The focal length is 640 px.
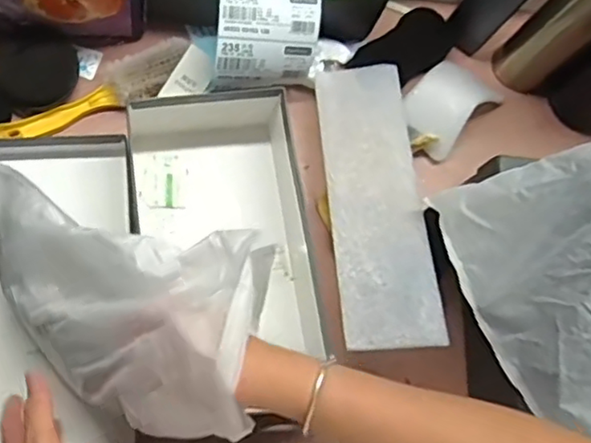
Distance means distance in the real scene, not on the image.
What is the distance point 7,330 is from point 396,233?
1.300 feet

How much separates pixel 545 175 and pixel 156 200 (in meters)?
0.35

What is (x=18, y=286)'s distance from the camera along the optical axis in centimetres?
53.5

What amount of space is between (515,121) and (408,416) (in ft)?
1.49

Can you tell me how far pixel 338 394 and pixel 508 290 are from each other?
8.70 inches

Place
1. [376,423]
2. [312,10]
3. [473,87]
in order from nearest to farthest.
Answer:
[376,423]
[312,10]
[473,87]

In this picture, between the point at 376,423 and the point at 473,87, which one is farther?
the point at 473,87

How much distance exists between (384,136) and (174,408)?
1.155ft

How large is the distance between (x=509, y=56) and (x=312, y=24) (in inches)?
9.66

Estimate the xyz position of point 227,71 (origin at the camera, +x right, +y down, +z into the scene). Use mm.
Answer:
(-71, -154, 650)

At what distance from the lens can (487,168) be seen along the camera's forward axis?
2.137 feet

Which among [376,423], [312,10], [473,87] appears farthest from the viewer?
[473,87]

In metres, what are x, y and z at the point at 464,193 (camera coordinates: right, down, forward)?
(0.145, -0.028, 0.621)

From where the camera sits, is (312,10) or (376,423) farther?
(312,10)

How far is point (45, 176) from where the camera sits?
62.0cm

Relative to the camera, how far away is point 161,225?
640mm

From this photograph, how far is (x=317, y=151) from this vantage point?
2.284ft

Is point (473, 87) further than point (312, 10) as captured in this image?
Yes

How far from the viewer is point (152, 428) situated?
0.49 meters

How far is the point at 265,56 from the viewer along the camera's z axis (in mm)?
650

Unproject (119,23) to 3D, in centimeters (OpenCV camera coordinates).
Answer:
(-19.1, -21.5, 66.0)

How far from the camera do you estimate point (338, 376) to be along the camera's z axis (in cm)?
43.7

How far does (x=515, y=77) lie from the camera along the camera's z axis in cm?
77.2
